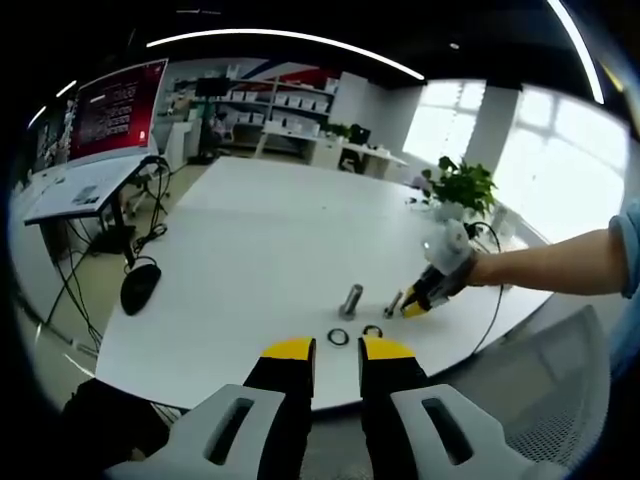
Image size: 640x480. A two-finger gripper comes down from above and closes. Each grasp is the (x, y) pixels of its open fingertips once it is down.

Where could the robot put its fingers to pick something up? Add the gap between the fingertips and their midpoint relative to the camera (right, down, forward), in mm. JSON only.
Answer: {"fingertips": [[341, 295], [363, 305]], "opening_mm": 40, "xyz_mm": [34, 97, 348]}

